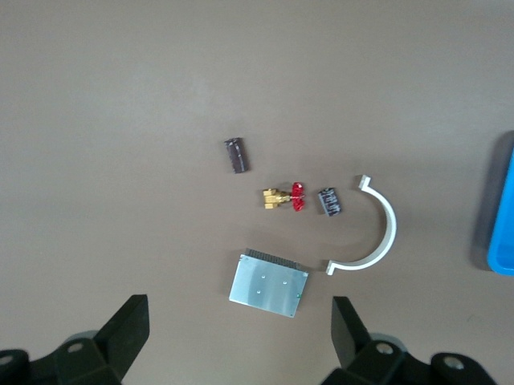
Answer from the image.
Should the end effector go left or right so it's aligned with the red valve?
right
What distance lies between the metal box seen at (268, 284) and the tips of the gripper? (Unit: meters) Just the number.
0.435
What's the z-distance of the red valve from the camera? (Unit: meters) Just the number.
0.548
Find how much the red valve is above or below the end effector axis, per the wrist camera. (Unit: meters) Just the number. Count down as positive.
-0.031
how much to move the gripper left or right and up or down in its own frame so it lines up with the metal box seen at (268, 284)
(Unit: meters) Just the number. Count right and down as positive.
0.027, 0.141
